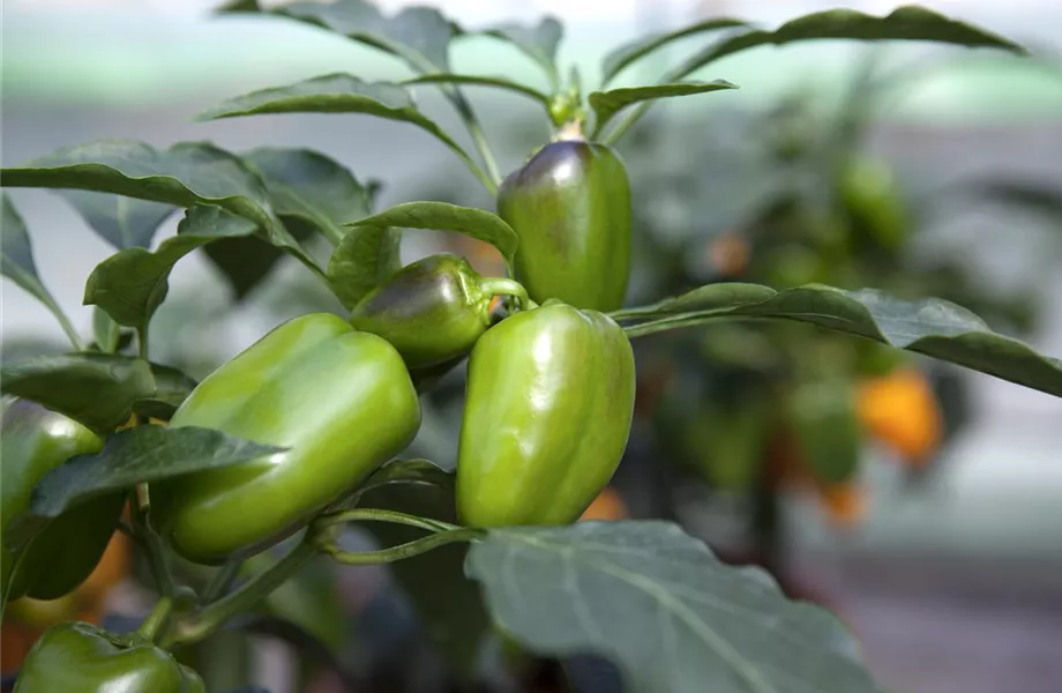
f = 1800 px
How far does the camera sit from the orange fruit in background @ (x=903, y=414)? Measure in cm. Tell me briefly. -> Its depth is about 99.1cm.
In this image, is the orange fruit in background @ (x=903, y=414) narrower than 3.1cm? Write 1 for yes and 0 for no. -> 0
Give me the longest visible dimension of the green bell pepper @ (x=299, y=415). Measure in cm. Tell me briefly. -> I'd guess 6.8cm.
